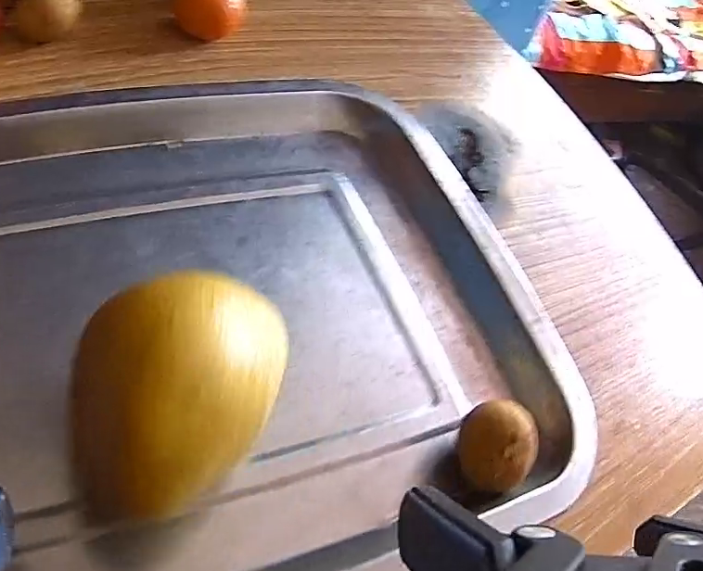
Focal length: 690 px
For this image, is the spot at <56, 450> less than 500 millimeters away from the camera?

yes

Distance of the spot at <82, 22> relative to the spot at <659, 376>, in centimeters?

32.0 centimeters

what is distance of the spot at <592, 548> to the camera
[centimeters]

23.2 centimeters

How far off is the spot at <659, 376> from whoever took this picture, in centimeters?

29.6 centimeters

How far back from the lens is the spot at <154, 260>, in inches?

9.2 inches

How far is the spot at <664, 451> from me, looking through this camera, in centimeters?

27.2 centimeters

